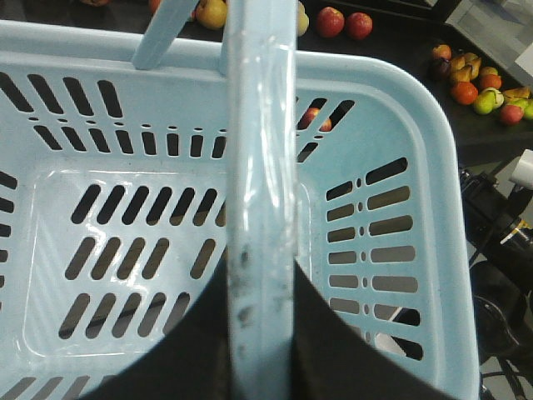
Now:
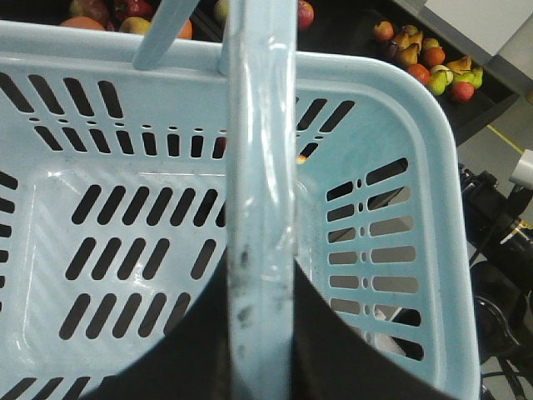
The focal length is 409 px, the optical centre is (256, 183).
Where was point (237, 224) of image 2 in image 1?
moved
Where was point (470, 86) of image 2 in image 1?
[519, 109]
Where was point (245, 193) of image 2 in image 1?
moved
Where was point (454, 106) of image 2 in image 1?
[503, 127]
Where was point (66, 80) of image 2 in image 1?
moved
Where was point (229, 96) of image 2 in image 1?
moved
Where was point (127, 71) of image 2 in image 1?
moved
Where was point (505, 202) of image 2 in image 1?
moved
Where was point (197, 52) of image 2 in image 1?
moved
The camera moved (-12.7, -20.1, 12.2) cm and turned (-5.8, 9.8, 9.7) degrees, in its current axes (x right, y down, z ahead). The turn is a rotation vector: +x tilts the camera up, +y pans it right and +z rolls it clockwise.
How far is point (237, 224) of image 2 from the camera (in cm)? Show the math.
In image 1: it moved, so can't triangulate
Estimated depth ≈ 8.2 cm
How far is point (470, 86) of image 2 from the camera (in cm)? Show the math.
In image 1: (519, 109)
Lens distortion: small
Corrected for the turn = (519, 109) rotated by (5.8, -9.8, -9.7) degrees = (417, 38)
Parallax in x = 417 - 470 = -53 px
Pixels from centre = 417 - 256 = 161 px
Depth = (focal length · move right - pixels from centre · move ahead) / parallax = (409 · (-12.7) - 161 · 12.2) / (-53) = (-5194.3 - 1964.2) / (-53) = -7158.5 / (-53) = 135.1 cm
